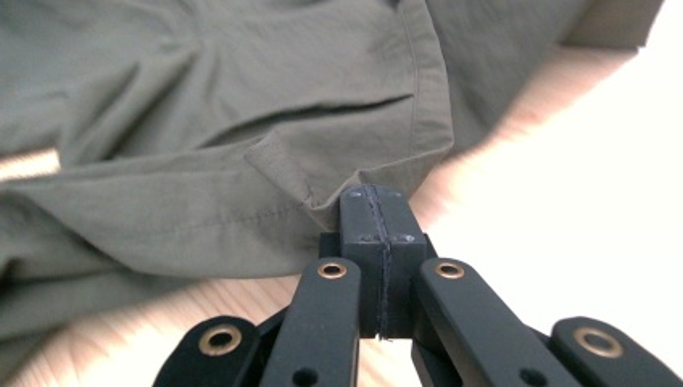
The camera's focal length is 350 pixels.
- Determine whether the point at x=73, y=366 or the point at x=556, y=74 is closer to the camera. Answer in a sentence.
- The point at x=73, y=366 sits closer.
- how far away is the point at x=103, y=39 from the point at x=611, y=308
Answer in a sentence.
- I get 0.349 m.
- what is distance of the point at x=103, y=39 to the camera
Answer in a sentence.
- It's 0.259 m away.
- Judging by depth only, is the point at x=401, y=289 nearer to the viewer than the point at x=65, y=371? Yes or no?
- yes
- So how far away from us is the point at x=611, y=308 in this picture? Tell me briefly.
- 0.140 m.
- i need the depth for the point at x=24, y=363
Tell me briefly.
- 0.154 m or so.
